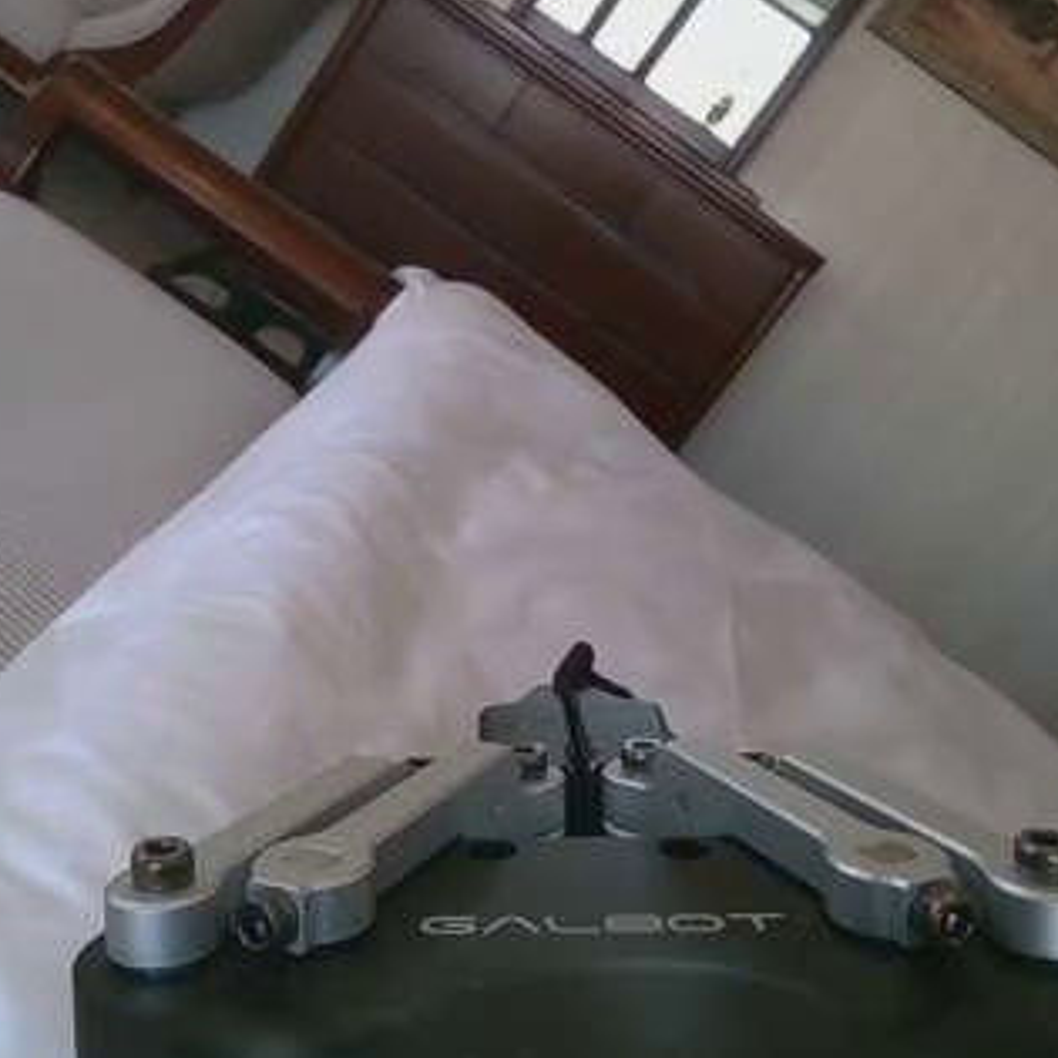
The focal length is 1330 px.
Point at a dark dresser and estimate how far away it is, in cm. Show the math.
Location: (451, 142)
Edge pixels: (330, 61), (749, 352)
Apparent span = sqrt((749 - 330)^2 + (352 - 61)^2) = 510 px
True span: about 113.1 cm
Depth = focal length * true span / apparent span = 1330 * 113.1 / 510 = 294.9 cm
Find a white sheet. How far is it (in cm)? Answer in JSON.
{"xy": [458, 512], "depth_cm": 91.5}
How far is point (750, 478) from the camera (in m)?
3.512
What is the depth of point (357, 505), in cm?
81.8
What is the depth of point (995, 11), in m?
3.194
